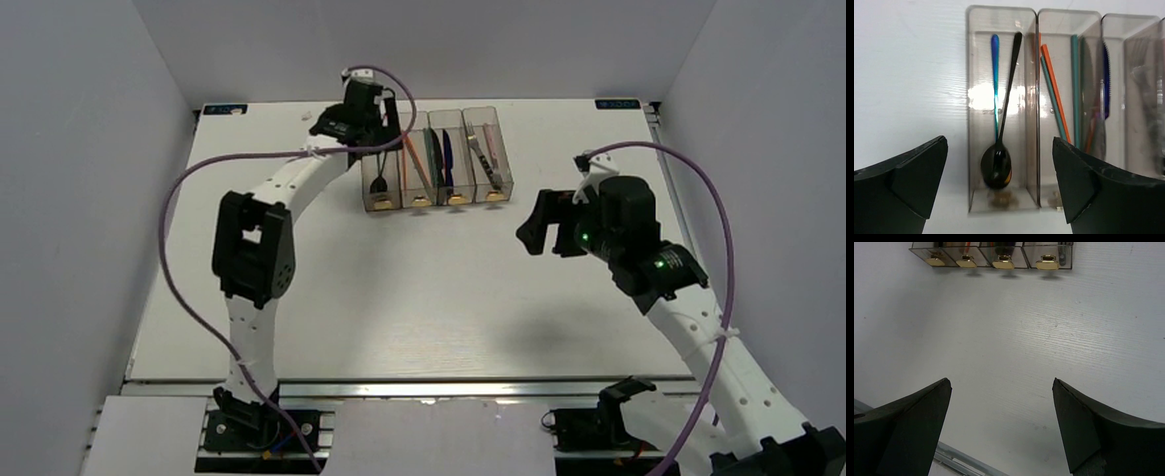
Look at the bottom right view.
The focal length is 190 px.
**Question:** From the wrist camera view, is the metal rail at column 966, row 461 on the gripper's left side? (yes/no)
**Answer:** Yes

